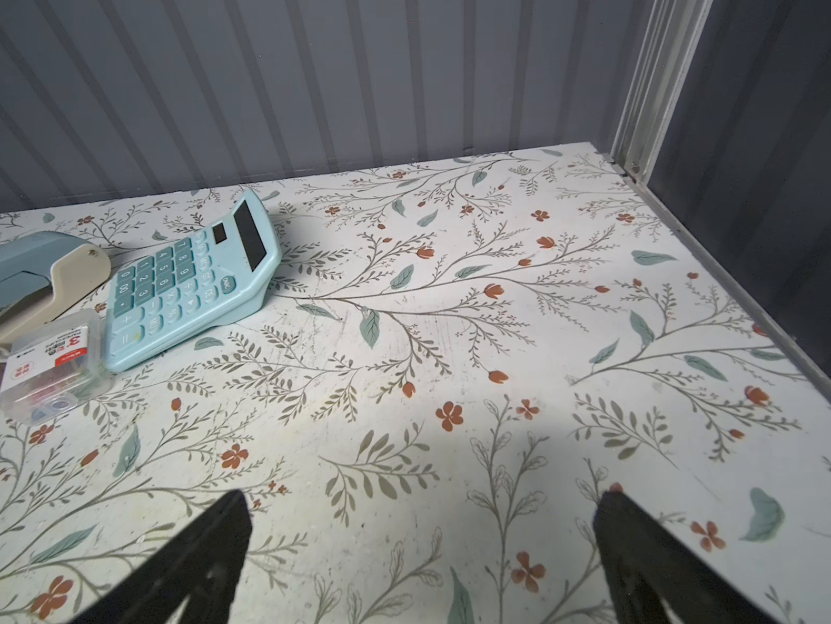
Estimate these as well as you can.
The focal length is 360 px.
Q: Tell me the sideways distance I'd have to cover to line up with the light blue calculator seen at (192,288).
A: 18.5 centimetres left
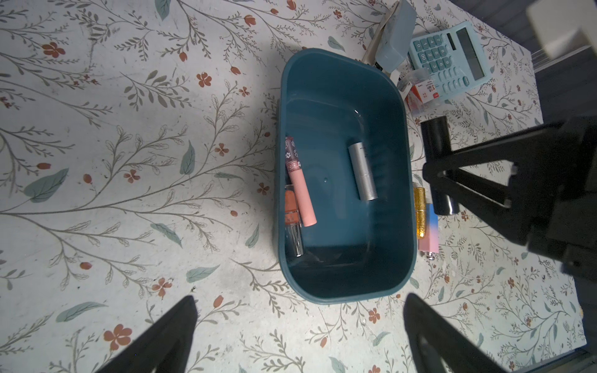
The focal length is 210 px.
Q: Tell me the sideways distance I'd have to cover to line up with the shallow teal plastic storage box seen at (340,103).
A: 6.1 centimetres right
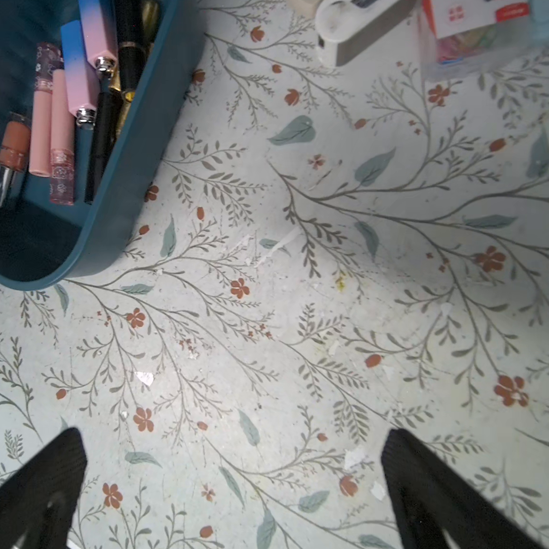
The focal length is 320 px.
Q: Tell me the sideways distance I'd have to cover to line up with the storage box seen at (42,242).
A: 16.7 centimetres left
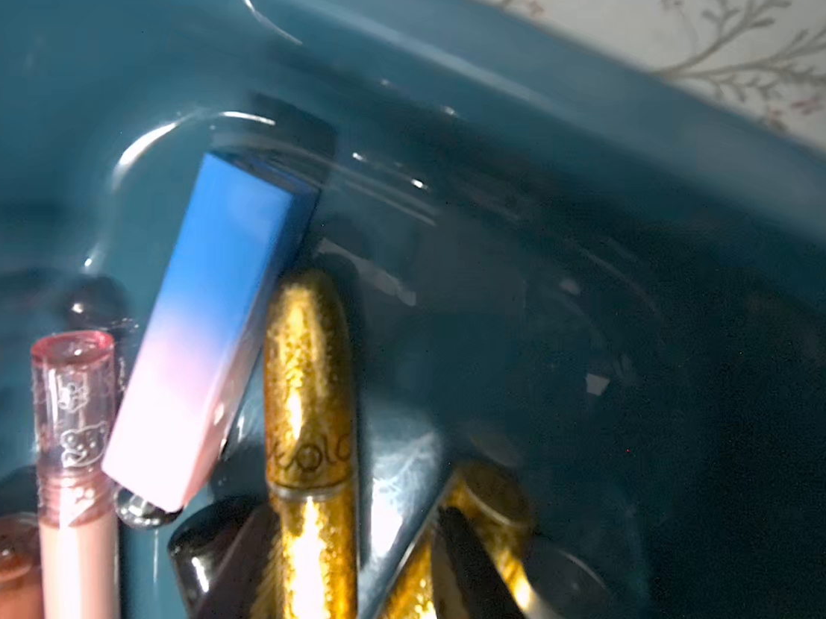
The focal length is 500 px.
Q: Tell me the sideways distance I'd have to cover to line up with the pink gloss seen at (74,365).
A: 6.4 centimetres left
